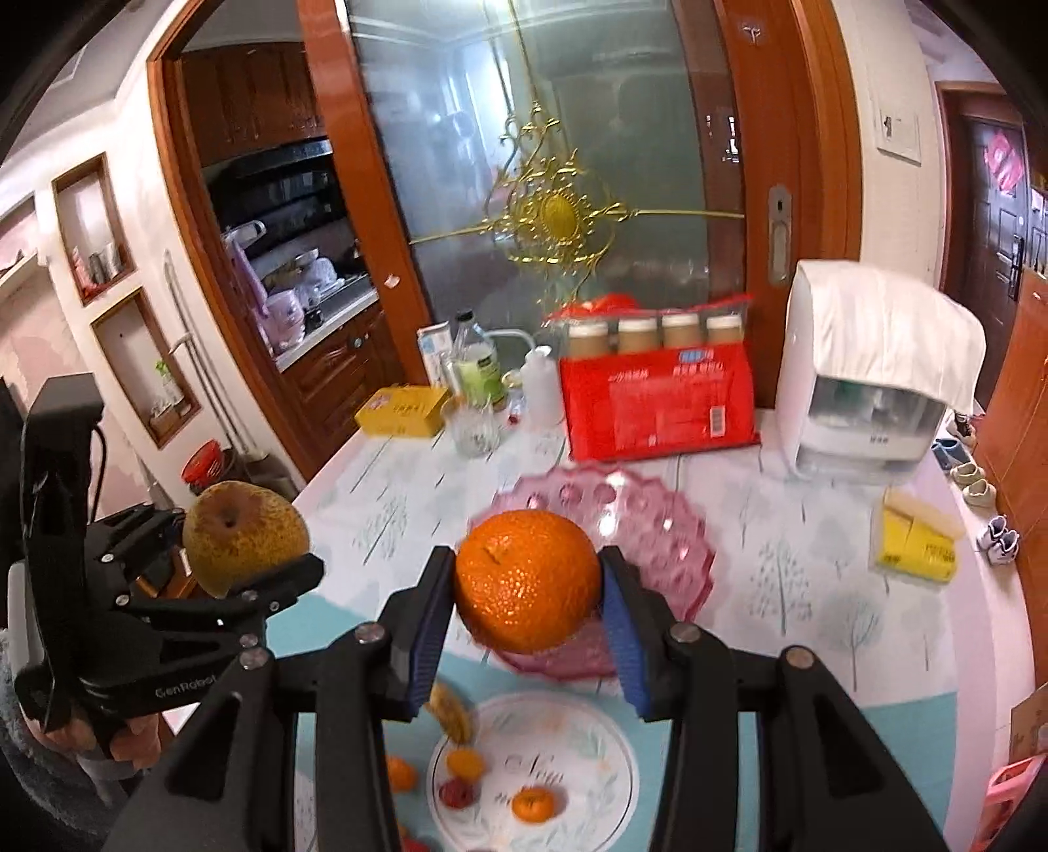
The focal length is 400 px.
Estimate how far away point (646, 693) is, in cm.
6.6
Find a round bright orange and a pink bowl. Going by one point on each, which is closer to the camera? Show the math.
Round bright orange: at (527, 579), depth ≈ 10.1 cm
Pink bowl: at (662, 517), depth ≈ 44.8 cm
Comparison: 10.1 < 44.8
Answer: round bright orange
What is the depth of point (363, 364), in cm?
172.0
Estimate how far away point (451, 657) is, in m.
0.407
